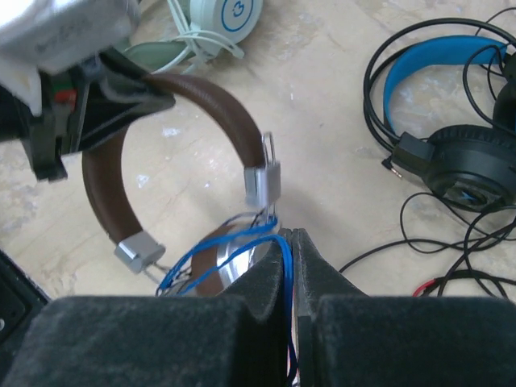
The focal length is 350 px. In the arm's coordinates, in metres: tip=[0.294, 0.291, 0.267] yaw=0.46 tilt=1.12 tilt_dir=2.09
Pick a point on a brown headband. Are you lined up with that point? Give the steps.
Brown headband: at (139, 251)
Going straight down, the gripper lands at: (319, 261)
Error right in the picture ≈ -0.133 m
Error up in the picture ≈ 0.001 m
Picture right, in the arm's axes = (cos(yaw), sin(yaw)) = (cos(0.46), sin(0.46)) = (0.896, 0.444)
Picture up, in the arm's axes = (-sin(yaw), cos(yaw)) = (-0.444, 0.896)
Move = error right * picture right + error up * picture up = -0.133 * (0.896, 0.444) + 0.001 * (-0.444, 0.896) = (-0.120, -0.058) m
Target = tip + move = (0.294, 0.291) + (-0.120, -0.058) = (0.174, 0.233) m
Length of the move = sqrt((-0.120)^2 + (-0.058)^2) = 0.133 m
Lined up (within 0.02 m)? 0.133 >= 0.02, so no
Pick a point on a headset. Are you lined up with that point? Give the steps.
Headset: at (214, 22)
Going straight down, the gripper lands at: (319, 261)
Error right in the picture ≈ -0.108 m
Error up in the picture ≈ 0.255 m
Picture right, in the arm's axes = (cos(yaw), sin(yaw)) = (cos(0.46), sin(0.46)) = (0.896, 0.444)
Picture up, in the arm's axes = (-sin(yaw), cos(yaw)) = (-0.444, 0.896)
Move = error right * picture right + error up * picture up = -0.108 * (0.896, 0.444) + 0.255 * (-0.444, 0.896) = (-0.210, 0.181) m
Target = tip + move = (0.294, 0.291) + (-0.210, 0.181) = (0.084, 0.472) m
Length of the move = sqrt((-0.210)^2 + 0.181^2) = 0.277 m
Lined up (within 0.02 m)? 0.277 >= 0.02, so no
